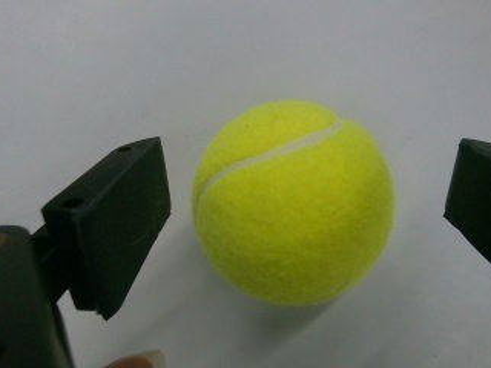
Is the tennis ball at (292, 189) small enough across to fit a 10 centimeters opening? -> yes
